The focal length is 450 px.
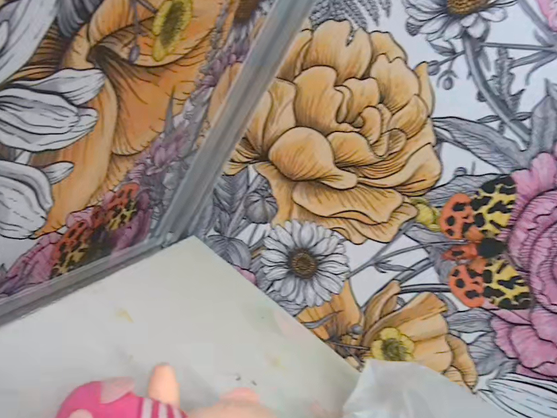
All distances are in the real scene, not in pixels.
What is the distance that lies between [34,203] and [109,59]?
0.446 ft

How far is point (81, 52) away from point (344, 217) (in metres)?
0.41

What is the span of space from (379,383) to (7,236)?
372 millimetres

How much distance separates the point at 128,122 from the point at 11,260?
0.17 metres

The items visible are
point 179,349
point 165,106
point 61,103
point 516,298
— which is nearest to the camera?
point 61,103

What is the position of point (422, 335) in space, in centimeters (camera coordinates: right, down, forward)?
(18.7, 16.3, 64.0)

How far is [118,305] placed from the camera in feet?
1.45

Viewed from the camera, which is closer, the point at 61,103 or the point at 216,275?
the point at 61,103

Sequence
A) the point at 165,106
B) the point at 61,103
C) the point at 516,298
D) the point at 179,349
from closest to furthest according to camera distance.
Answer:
the point at 61,103 → the point at 179,349 → the point at 165,106 → the point at 516,298

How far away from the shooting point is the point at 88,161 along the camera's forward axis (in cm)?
41.6

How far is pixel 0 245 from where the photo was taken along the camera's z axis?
369mm

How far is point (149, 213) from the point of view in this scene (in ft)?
2.05

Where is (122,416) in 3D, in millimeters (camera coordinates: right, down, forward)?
(-97, 121, 258)

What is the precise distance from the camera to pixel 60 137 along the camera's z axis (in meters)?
0.36

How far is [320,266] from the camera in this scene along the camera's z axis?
2.184ft

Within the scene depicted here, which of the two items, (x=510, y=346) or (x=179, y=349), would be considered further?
(x=510, y=346)

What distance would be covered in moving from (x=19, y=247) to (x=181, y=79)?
23.5cm

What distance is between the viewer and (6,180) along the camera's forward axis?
33.3 cm

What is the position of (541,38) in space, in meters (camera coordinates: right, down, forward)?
(0.272, -0.165, 0.565)

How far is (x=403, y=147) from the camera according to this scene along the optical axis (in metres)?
0.62

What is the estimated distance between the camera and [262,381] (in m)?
0.48

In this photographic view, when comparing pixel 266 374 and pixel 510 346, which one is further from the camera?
pixel 510 346

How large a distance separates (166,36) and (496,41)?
374mm
